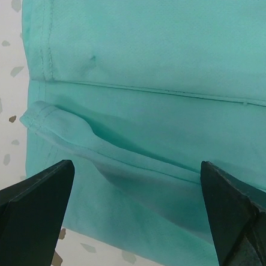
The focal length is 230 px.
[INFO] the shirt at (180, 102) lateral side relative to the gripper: Right.
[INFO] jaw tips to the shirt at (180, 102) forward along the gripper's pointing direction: 43 millimetres.
